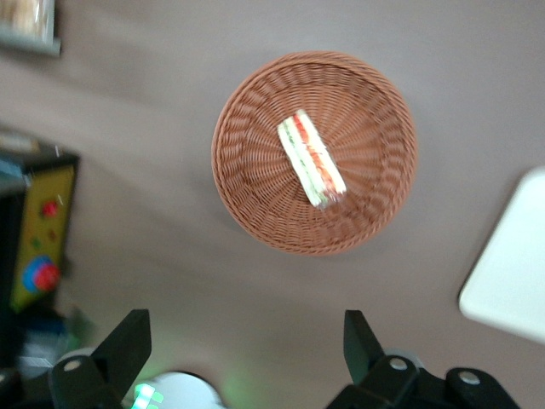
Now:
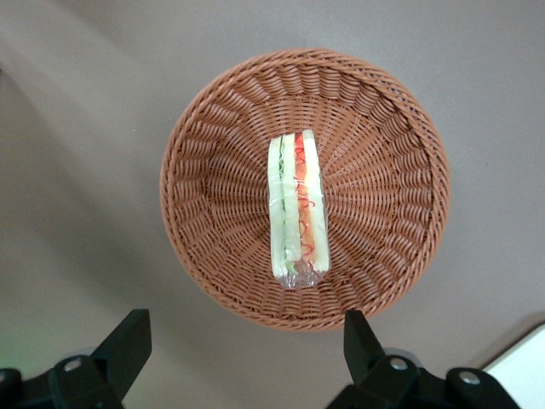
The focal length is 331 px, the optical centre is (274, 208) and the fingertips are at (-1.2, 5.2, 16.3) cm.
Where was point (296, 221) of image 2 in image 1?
[314, 168]
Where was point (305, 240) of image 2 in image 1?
[325, 177]
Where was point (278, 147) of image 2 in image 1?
[283, 129]
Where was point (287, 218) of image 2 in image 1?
[308, 169]
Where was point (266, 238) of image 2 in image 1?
[300, 194]
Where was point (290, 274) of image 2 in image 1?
[323, 200]
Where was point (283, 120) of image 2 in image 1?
[280, 110]
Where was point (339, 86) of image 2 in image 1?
[308, 73]
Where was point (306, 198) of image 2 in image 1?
[315, 152]
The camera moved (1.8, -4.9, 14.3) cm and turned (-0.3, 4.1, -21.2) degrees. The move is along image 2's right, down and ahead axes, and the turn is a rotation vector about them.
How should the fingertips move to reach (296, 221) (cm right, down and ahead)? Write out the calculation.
Match in image 1: (314, 168)
Lens distortion: small
Corrected for the turn = (314, 168) rotated by (0.3, -4.1, 21.2) degrees = (303, 179)
Parallax in y = 179 - 221 = -42 px
Pixels from centre = 179 - 208 = -29 px
Depth = (focal length × move down - pixels from centre × move ahead) / parallax = (331 × (-4.9) - (-29) × 14.3) / (-42) = (-1621.9 - (-414.7)) / (-42) = -1207.2 / (-42) = 28.7 cm
Right of the camera = (x - centre x) × depth / focal length = (296 - 274) × 28.7 / 331 = 1.9 cm
Down from the camera = (y - centre y) × depth / focal length = (221 - 208) × 28.7 / 331 = 1.1 cm
From the fingertips = (right, down, depth) - fingertips = (1.9, 1.1, 28.7) - (-1.2, 5.2, 16.3) = (3.1, -4.1, 12.4) cm
Between the fingers? no
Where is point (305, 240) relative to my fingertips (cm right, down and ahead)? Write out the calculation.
Match in image 1: (325, 177)
Lens distortion: small
Corrected for the turn = (325, 177) rotated by (0.3, -4.1, 21.2) degrees = (309, 192)
Parallax in y = 192 - 240 = -48 px
Pixels from centre = 192 - 208 = -16 px
Depth = (focal length × move down - pixels from centre × move ahead) / parallax = (331 × (-4.9) - (-16) × 14.3) / (-48) = (-1621.9 - (-228.8)) / (-48) = -1393.1 / (-48) = 29.0 cm
Right of the camera = (x - centre x) × depth / focal length = (305 - 274) × 29.0 / 331 = 2.7 cm
Down from the camera = (y - centre y) × depth / focal length = (240 - 208) × 29.0 / 331 = 2.8 cm
From the fingertips = (right, down, depth) - fingertips = (2.7, 2.8, 29.0) - (-1.2, 5.2, 16.3) = (3.9, -2.4, 12.7) cm
Between the fingers? no
